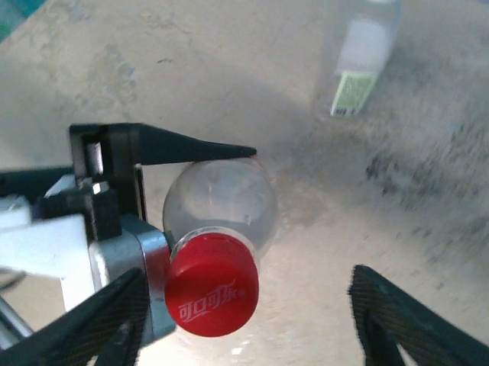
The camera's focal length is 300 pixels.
Measured in the wrist cam image, the paper-like green-white label @ <355, 87>'s vertical distance from the end effector's aim line is 1.9 cm up.
The left/right gap between the gripper fingers and the red cap measures 1.2 cm to the left.
Distance from the claw tips to the bottle @ <221, 207> is estimated at 6.0 cm.
For the fingertips to be even with the paper-like green-white label @ <355, 87>, the arm must advance 23.5 cm.
From the look of it, the red cap is 9.1 cm from the camera.
